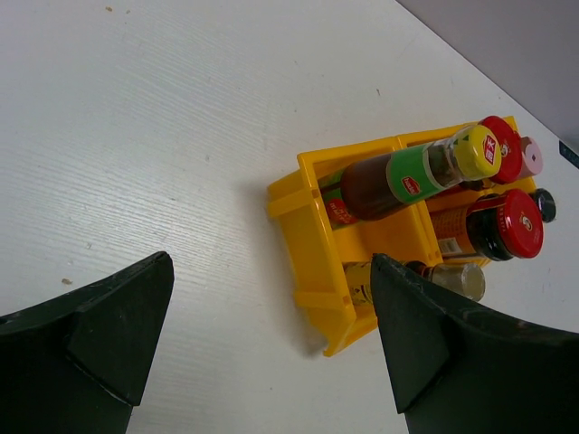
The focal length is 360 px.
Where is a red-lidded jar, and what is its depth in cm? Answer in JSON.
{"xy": [499, 228], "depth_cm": 31.5}
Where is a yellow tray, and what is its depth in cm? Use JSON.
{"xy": [318, 249], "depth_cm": 29.6}
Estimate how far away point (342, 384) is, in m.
0.356
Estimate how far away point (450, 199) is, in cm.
39.7
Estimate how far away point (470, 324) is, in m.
0.074
